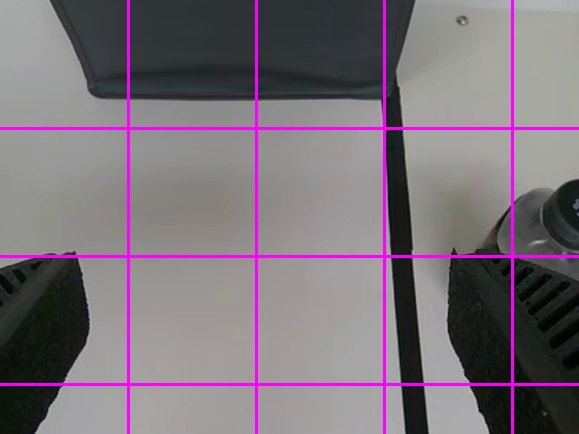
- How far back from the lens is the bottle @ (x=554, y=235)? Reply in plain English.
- Maybe 30.9 cm.
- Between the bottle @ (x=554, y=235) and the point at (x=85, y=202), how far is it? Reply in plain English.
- The distance is about 37.9 cm.
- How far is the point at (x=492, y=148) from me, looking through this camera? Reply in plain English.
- 52.0 cm, roughly.
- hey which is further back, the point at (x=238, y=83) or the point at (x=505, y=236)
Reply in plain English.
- The point at (x=238, y=83) is further.
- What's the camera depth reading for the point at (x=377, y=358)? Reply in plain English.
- Close to 42.9 cm.
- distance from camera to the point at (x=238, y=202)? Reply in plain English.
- 48.9 cm or so.
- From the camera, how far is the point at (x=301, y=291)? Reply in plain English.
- 45.3 cm or so.
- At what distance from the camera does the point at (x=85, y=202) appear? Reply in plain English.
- Maybe 48.6 cm.
